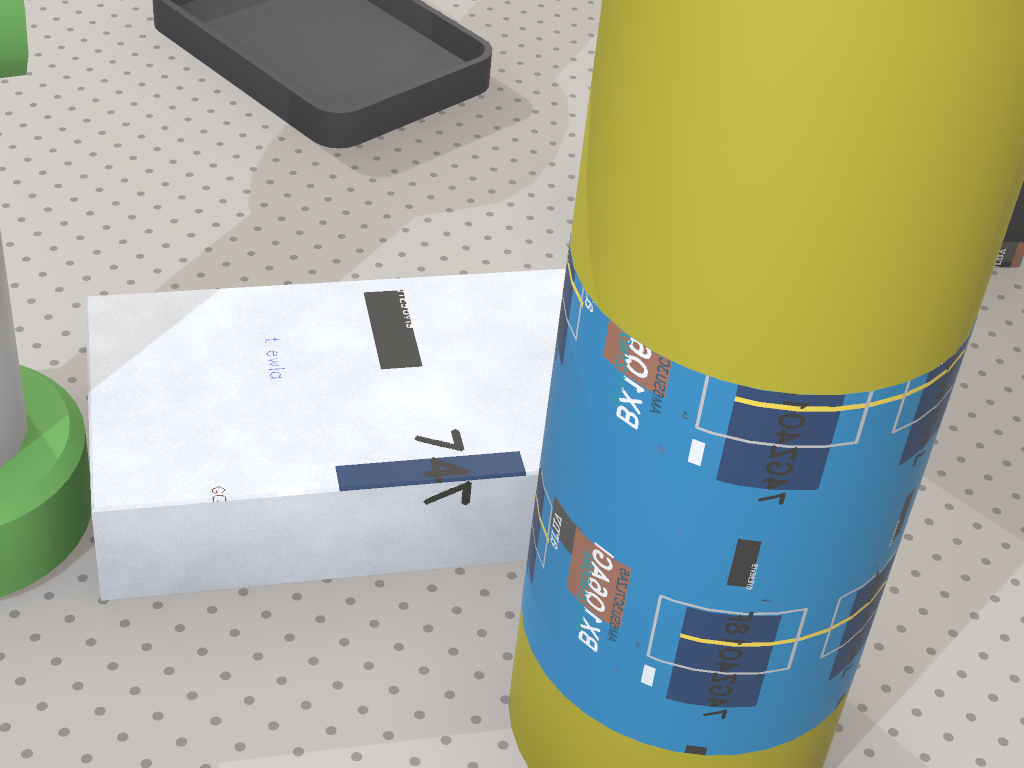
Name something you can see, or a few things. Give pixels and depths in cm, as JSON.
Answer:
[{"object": "box", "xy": [316, 428], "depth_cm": 47.9}]

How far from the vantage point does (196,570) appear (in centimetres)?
47.0

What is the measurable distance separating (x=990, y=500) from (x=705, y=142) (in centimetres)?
27.8

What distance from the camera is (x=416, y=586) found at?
1.593 feet

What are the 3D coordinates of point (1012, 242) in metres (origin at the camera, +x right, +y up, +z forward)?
(0.188, 0.053, 0.626)

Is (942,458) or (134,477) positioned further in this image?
(942,458)

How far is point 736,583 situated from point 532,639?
75 mm

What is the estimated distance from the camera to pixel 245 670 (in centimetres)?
45.7

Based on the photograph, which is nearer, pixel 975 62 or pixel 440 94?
pixel 975 62

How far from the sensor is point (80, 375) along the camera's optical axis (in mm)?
543

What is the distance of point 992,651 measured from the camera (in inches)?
19.12

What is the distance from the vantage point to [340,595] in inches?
18.91

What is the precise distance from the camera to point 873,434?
336 mm

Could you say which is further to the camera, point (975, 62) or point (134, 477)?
point (134, 477)

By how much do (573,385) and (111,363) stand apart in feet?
0.614

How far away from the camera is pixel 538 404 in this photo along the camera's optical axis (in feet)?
1.624

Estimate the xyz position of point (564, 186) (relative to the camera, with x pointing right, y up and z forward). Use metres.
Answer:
(0.021, 0.077, 0.650)

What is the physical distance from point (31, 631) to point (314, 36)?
1.112ft
